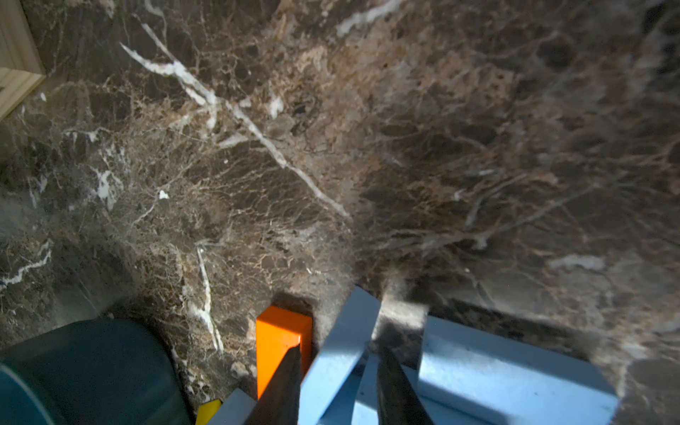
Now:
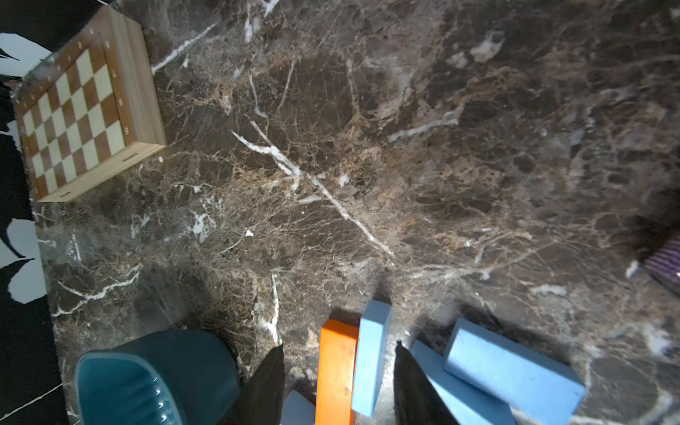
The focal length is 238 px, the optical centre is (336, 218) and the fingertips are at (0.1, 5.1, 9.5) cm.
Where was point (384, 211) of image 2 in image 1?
[335, 152]
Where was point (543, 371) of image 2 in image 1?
[554, 382]
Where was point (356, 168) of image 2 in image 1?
[293, 86]
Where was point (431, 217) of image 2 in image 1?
[403, 158]
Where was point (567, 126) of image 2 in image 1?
out of view
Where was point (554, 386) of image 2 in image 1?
[571, 399]
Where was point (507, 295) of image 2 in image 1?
[512, 272]
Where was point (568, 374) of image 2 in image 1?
[592, 381]
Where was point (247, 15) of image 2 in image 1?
out of view
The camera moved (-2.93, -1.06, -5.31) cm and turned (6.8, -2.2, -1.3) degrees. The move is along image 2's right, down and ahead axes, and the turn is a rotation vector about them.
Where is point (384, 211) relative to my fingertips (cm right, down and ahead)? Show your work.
Same point in image 1: (335, 152)
Lens distortion: small
Corrected for the turn = (335, 152) rotated by (-6.8, 2.2, 1.3) degrees = (345, 182)
Shift in x = 345 − 384 = -39 px
Pixels from centre = 345 − 336 = 9 px
Depth = (focal length × move right − pixels from centre × move ahead) ÷ shift = (238 × (-2.93) − 9 × (-5.31)) ÷ (-39) = (-697.34 − (-47.79)) ÷ (-39) = -649.55 ÷ (-39) = 16.7 cm
Right of the camera = (x − centre x) × depth ÷ focal length = (384 − 336) × 16.7 ÷ 238 = 3.4 cm
Down from the camera = (y − centre y) × depth ÷ focal length = (211 − 218) × 16.7 ÷ 238 = -0.5 cm
Offset = (right, down, depth) − fingertips = (3.4, -0.5, 16.7) − (0.1, 5.1, 9.5) = (3.3, -5.6, 7.2) cm
Would the fingertips close on that exact spot? no
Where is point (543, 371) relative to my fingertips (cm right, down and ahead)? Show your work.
Same point in image 1: (554, 382)
Lens distortion: small
Corrected for the turn = (554, 382) rotated by (-6.8, 2.2, 1.3) degrees = (590, 442)
Shift in y = 442 − 371 = 71 px
Pixels from centre = 442 − 218 = 224 px
Depth = (focal length × move down − pixels from centre × move ahead) ÷ shift = (238 × (-1.06) − 224 × (-5.31)) ÷ 71 = (-252.28 − (-1189.44)) ÷ 71 = 937.16 ÷ 71 = 13.2 cm
Right of the camera ≈ 11.5 cm
Down from the camera ≈ 7.9 cm
Offset = (right, down, depth) − fingertips = (11.5, 7.9, 13.2) − (0.1, 5.1, 9.5) = (11.4, 2.8, 3.7) cm
Would the fingertips close on that exact spot? no
